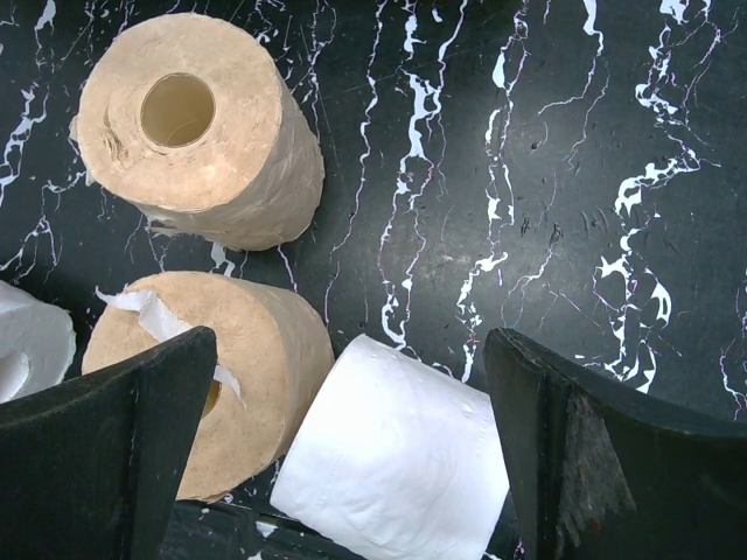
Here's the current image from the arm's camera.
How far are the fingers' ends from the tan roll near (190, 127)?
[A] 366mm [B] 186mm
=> [B]
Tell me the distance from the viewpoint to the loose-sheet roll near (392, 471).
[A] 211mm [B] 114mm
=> [A]
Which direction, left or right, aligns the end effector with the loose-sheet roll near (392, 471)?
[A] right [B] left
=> [A]
